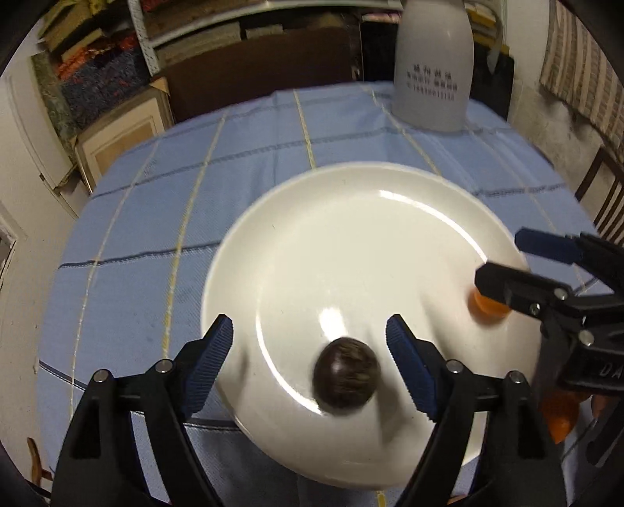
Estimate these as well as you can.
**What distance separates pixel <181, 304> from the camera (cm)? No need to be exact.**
19 cm

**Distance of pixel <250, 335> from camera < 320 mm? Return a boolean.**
true

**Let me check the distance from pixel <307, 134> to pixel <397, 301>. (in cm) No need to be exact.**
28 cm

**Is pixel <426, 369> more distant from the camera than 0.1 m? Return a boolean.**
false

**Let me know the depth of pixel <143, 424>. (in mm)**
128 mm

